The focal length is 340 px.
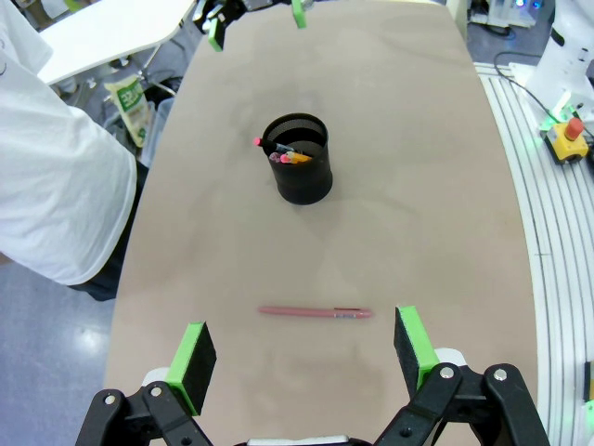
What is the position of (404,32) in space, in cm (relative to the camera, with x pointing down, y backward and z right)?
(-42.4, -61.1, 22.2)

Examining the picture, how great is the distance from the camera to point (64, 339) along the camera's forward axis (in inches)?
57.46

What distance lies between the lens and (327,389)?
374 mm

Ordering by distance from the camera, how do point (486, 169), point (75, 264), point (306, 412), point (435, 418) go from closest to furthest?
1. point (435, 418)
2. point (306, 412)
3. point (486, 169)
4. point (75, 264)

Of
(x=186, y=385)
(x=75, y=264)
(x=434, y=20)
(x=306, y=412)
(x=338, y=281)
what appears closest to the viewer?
(x=186, y=385)

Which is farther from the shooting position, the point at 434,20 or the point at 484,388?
the point at 434,20

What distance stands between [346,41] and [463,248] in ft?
1.571

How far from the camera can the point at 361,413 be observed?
1.167 ft

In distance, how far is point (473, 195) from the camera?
0.445m

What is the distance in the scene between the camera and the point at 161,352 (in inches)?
16.52

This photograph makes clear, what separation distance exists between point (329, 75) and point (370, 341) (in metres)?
0.464

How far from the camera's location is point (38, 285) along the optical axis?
1.622 m

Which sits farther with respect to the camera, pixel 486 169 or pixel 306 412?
pixel 486 169

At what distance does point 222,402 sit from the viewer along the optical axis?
383 millimetres

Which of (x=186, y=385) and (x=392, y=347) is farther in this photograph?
(x=392, y=347)

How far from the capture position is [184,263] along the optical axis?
46.9 cm

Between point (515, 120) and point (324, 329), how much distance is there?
0.647 m

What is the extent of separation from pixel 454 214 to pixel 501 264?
9.7 centimetres

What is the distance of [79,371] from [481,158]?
1.896 m

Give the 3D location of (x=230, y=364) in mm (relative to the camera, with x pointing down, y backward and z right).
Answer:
(171, -402, -89)

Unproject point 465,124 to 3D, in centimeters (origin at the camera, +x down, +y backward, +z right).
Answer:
(-17.6, -49.5, 27.5)

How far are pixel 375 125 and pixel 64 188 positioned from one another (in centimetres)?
54.7

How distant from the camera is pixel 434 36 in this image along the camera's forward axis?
59.8cm
